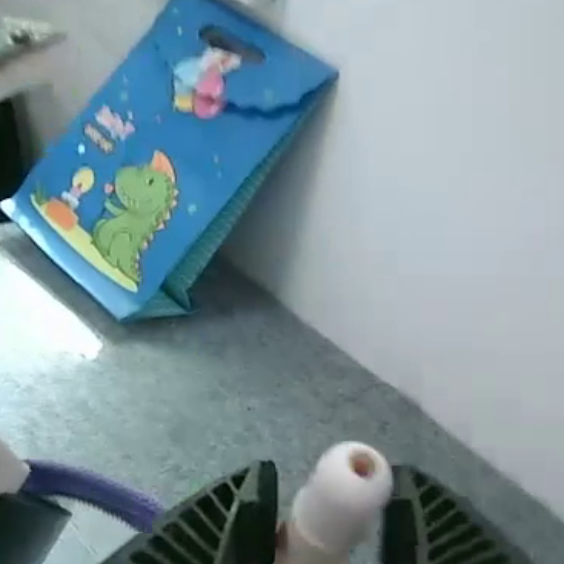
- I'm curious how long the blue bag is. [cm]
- 25.0 cm
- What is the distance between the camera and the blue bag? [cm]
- 55.9 cm
